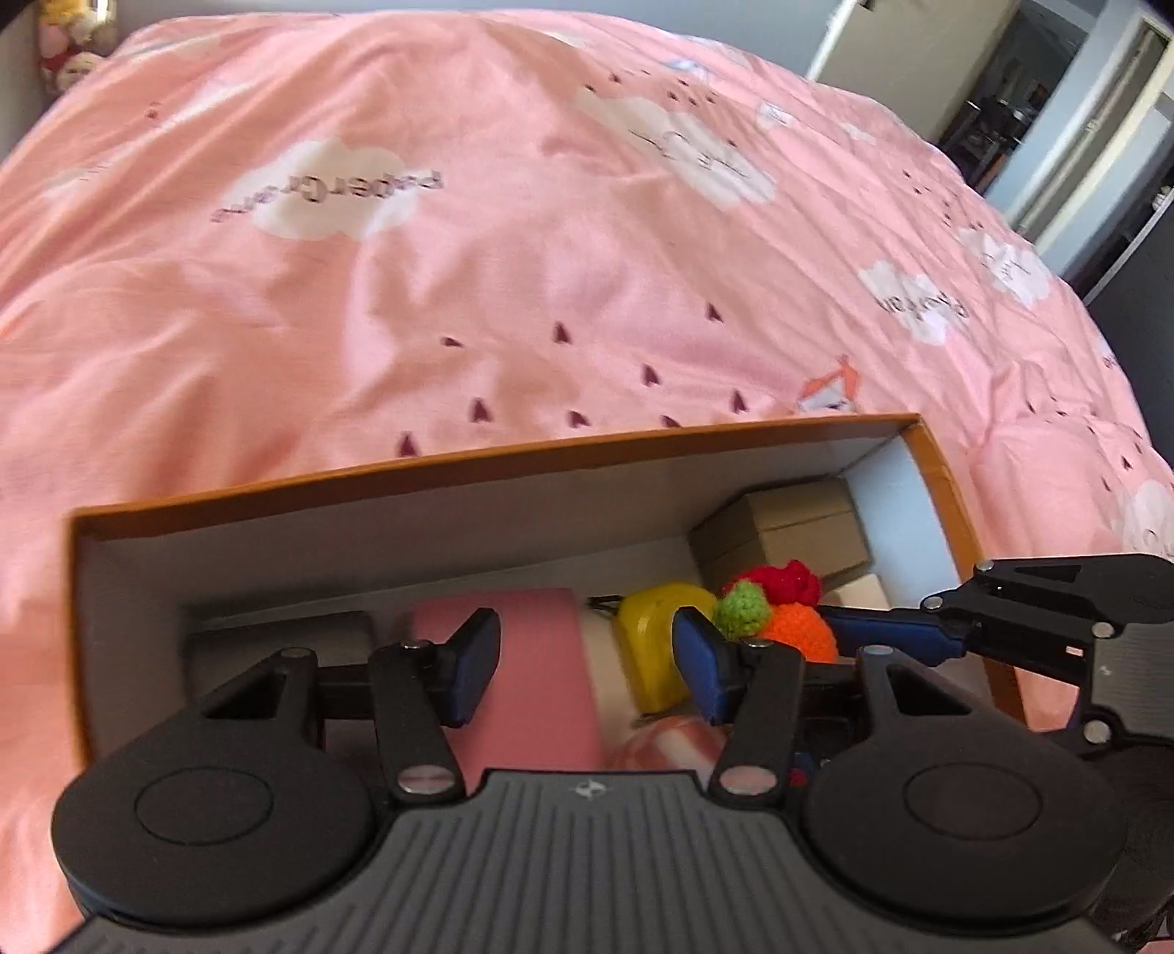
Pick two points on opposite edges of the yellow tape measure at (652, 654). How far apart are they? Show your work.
Actual size ≈ 5.7 cm
Opposite edges: (638, 706), (673, 582)
Size in the image = √((673 - 638)² + (706 - 582)²) = 129 px
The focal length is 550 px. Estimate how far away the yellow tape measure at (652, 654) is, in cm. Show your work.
Distance from the camera = focal length · actual size / size in the image = 550 · 5.7 / 129 = 24.3 cm
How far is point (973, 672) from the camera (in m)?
0.18
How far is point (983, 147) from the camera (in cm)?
279.4
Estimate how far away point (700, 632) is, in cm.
12.4
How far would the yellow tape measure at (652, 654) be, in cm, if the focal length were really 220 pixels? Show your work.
Distance from the camera = focal length · actual size / size in the image = 220 · 5.7 / 129 = 9.7 cm
